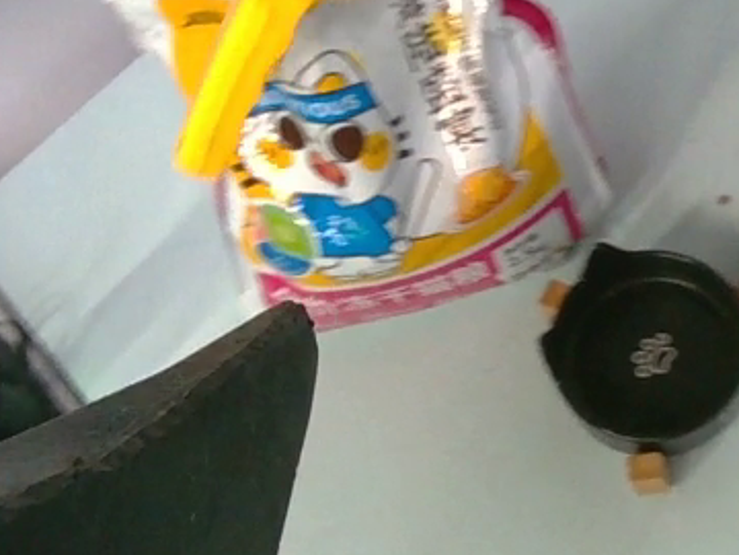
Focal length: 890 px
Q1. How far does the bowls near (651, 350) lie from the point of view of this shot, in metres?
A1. 0.562 metres.

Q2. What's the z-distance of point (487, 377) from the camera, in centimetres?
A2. 62.7 centimetres.

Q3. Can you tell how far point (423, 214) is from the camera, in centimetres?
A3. 53.9 centimetres.

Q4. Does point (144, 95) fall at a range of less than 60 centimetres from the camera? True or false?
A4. False.

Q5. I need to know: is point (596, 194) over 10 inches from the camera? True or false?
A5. True.

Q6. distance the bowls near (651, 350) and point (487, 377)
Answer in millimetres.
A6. 121 millimetres.

